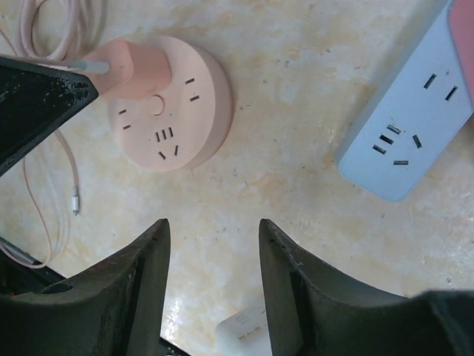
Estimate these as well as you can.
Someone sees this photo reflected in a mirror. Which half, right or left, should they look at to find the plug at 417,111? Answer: Left.
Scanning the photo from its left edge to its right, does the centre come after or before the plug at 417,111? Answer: Before.
